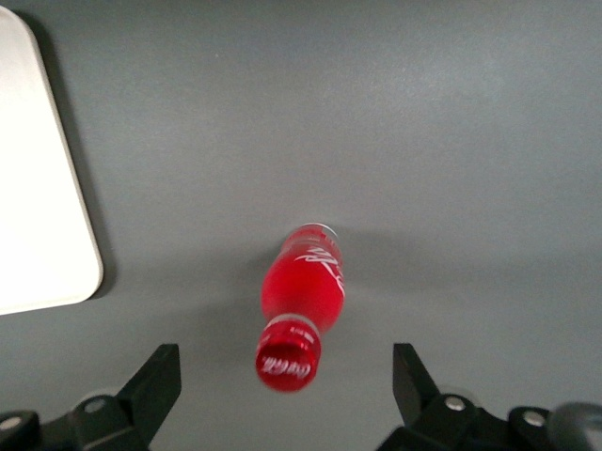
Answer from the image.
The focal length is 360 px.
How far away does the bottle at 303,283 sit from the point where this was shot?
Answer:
19.8 cm
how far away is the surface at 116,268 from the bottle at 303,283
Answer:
21.7 cm
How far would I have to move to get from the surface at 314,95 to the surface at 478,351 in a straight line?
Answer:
27.3 cm
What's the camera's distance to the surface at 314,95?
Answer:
29.5 cm
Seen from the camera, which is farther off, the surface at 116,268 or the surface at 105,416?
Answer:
the surface at 116,268
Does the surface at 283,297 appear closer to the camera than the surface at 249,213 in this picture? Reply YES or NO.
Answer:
YES
